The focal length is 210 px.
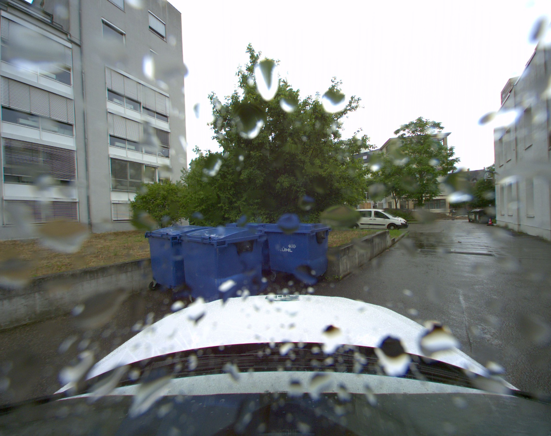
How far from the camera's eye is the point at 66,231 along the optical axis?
481 inches

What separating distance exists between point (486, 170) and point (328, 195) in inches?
551

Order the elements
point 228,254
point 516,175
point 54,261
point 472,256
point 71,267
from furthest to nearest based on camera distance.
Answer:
1. point 516,175
2. point 472,256
3. point 54,261
4. point 71,267
5. point 228,254

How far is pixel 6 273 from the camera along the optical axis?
3.65 m

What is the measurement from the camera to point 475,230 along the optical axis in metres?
14.6

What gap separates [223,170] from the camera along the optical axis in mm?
8486

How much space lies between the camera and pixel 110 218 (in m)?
14.1

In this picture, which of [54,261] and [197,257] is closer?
[197,257]

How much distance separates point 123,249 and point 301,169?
6343 millimetres

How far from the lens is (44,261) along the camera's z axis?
15.5ft

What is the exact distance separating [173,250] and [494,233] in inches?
681

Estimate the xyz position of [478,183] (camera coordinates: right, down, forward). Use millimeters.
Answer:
(53634, -8754, 55560)

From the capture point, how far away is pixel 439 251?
8.10 metres

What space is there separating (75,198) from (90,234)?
2696 mm

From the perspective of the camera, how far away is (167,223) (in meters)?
13.2

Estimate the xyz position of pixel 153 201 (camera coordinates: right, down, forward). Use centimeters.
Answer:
(-724, -84, 1190)

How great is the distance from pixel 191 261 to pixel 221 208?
5.97 meters

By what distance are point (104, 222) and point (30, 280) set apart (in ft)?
43.6

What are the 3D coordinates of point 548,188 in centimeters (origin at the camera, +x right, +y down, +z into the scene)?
(1156, -120, 887)

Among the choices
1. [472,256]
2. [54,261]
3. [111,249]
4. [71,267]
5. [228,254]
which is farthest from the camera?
[472,256]

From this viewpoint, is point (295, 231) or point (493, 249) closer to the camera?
point (295, 231)

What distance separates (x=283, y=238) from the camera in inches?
175

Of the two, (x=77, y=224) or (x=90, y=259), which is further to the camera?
(x=77, y=224)
